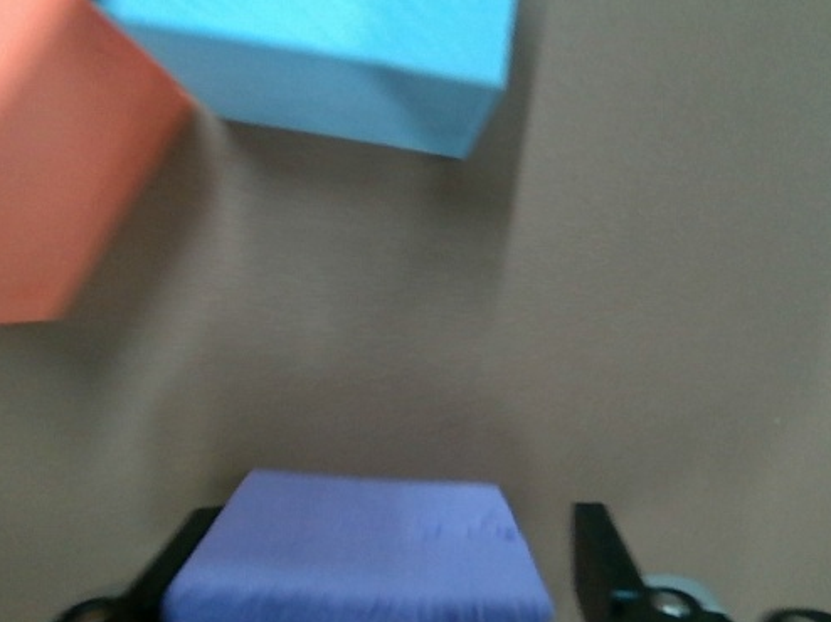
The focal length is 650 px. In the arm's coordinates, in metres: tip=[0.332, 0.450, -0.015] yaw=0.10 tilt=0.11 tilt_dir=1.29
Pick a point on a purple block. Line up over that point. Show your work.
Purple block: pixel (359, 560)
Where the gripper would land: (401, 522)
Error right in the picture ≈ -0.006 m
Error up in the picture ≈ 0.014 m (measured parallel to the ground, though from here the point appears below the landing spot)
Picture right, in the arm's axes = (cos(yaw), sin(yaw)) = (cos(0.10), sin(0.10)) = (0.995, 0.100)
Picture up, in the arm's axes = (-sin(yaw), cos(yaw)) = (-0.100, 0.995)
Move = error right · picture right + error up · picture up = -0.006 · (0.995, 0.100) + 0.014 · (-0.100, 0.995) = (-0.007, 0.013) m
New position = tip + move = (0.332, 0.450) + (-0.007, 0.013) = (0.325, 0.463) m
Length of the move = √((-0.007)² + 0.013²) = 0.015 m
Already lined up (within 0.02 m)? 0.015 < 0.02, so yes
